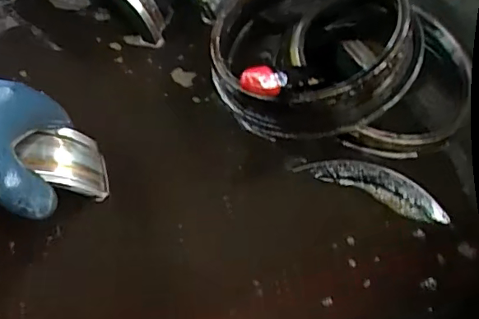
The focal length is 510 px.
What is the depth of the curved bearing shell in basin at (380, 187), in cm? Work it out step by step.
Edges: (303, 163), (450, 223)
Real size ≈ 12.4 cm
Size in the image = √((450 − 303)² + (223 − 163)²) = 159 px
Depth = focal length × real size / size in the image = 510 × 12.4 / 159 = 39.8 cm
